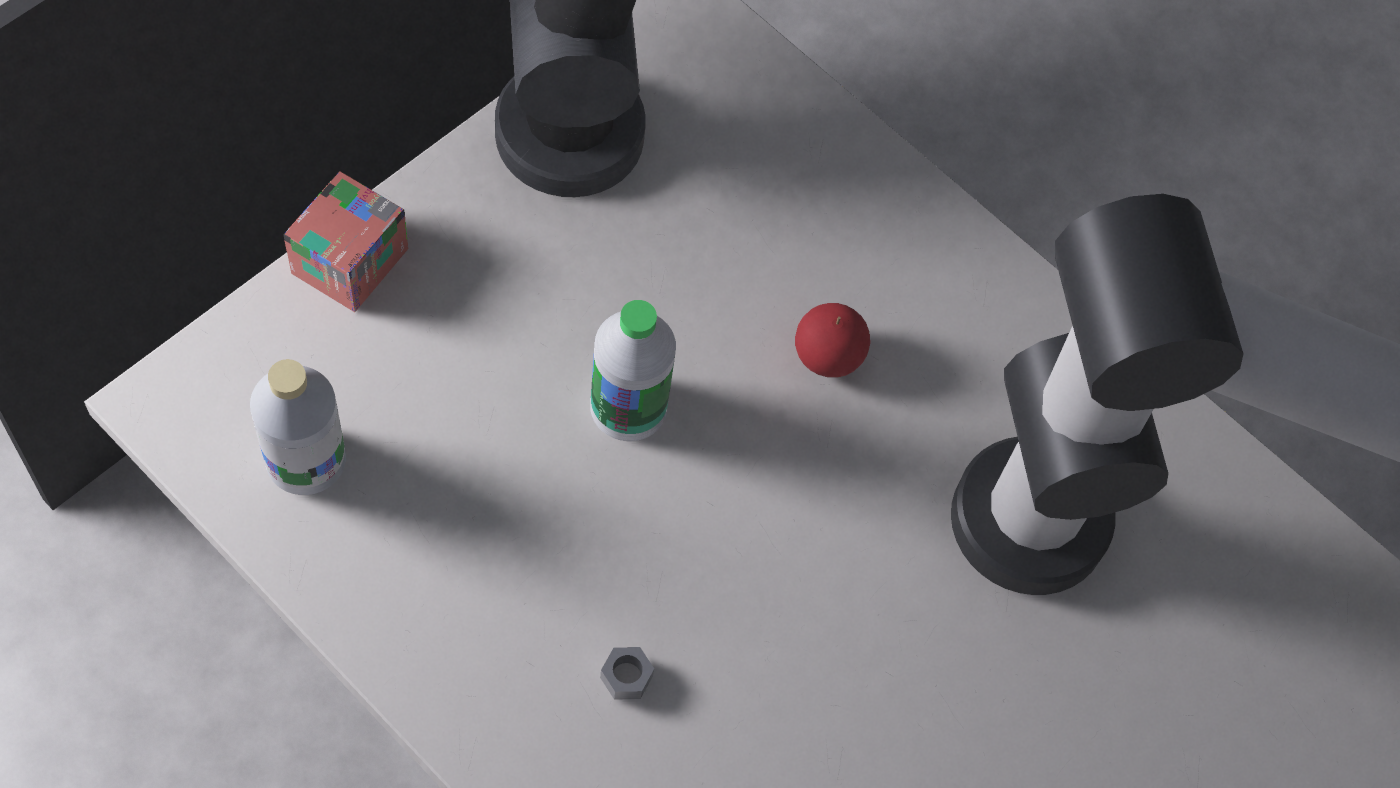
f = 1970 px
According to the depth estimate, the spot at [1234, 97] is 9.2 feet from the camera.
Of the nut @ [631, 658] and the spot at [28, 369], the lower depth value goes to the nut @ [631, 658].
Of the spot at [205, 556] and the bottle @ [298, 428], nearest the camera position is the bottle @ [298, 428].
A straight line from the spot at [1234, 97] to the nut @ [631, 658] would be 5.1 feet long.
